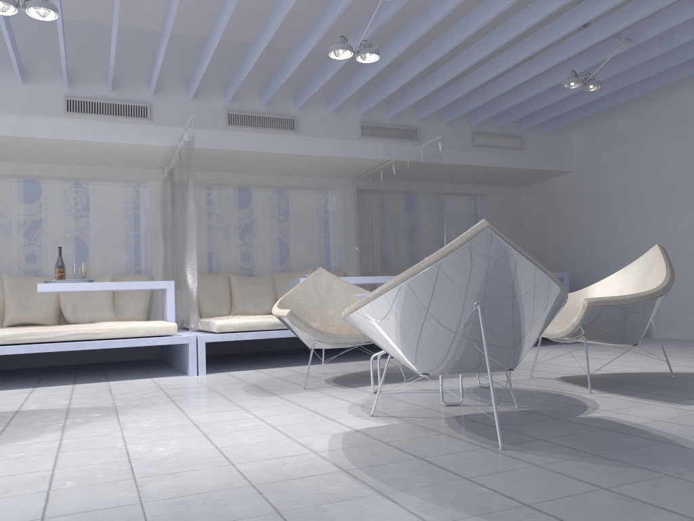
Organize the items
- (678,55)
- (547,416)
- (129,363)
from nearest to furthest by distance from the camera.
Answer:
(547,416) < (678,55) < (129,363)

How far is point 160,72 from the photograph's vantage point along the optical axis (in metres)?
5.55

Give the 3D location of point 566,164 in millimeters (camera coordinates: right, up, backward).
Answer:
(2703, 1179, -7386)

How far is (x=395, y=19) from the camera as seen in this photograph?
18.1 ft

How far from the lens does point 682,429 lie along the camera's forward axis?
2119 mm

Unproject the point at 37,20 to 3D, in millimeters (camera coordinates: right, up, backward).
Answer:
(-2664, 2063, -5176)

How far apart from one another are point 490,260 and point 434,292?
0.22 metres

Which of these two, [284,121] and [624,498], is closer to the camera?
[624,498]

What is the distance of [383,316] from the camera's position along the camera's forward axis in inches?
86.7

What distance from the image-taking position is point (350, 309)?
2320 millimetres

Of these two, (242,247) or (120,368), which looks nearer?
(120,368)

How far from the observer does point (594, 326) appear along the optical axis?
3.01 meters

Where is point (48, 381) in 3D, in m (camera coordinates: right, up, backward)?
(-2.23, -0.91, -4.50)

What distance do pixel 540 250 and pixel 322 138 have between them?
3561mm

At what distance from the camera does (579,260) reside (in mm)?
7365

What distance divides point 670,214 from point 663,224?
135mm

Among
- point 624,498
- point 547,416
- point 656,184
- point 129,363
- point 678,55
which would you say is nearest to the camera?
point 624,498

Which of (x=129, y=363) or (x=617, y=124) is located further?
(x=617, y=124)

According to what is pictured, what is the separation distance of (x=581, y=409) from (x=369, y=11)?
4.08m

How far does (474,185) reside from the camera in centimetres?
804

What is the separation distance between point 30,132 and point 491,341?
4.52 meters

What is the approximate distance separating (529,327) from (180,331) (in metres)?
3.93

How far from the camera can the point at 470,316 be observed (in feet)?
7.02
